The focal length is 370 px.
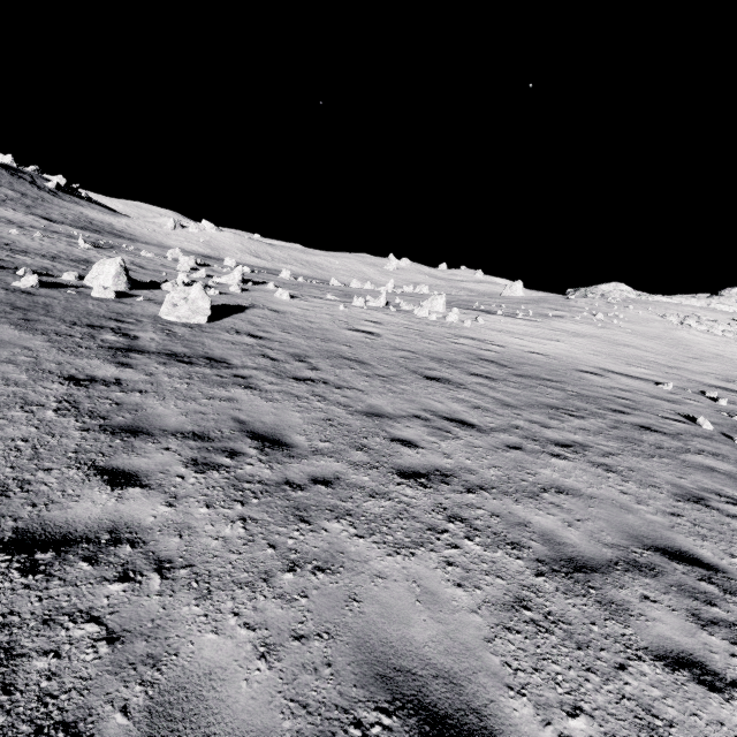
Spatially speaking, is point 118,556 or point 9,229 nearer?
point 118,556

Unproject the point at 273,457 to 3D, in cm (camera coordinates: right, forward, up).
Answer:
(-133, 515, -125)

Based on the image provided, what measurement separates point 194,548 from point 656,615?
457cm

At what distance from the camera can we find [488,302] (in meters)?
35.8

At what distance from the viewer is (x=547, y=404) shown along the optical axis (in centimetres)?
1040

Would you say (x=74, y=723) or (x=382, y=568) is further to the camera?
(x=382, y=568)

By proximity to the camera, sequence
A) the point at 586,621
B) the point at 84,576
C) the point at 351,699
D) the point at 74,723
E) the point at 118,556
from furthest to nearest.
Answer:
the point at 586,621 → the point at 118,556 → the point at 84,576 → the point at 351,699 → the point at 74,723

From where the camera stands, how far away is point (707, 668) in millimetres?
3215

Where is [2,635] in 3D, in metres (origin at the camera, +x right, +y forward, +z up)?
(-2.38, 2.40, -1.73)

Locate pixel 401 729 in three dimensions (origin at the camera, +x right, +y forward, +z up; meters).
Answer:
(0.21, 2.34, -2.29)

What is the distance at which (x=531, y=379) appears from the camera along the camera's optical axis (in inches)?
510

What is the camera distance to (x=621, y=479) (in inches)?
261

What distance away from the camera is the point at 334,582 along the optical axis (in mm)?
3326

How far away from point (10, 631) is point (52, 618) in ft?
0.68

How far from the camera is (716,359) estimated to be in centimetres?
2586

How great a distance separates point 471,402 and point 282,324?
28.0 feet

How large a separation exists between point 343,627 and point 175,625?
4.08 ft

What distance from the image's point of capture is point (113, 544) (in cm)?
324

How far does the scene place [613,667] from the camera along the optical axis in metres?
3.05

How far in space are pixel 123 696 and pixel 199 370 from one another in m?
6.45

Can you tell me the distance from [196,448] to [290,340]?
7.59 meters

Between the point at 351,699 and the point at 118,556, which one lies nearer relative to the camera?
the point at 351,699

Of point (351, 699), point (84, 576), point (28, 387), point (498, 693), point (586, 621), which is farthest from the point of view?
point (28, 387)
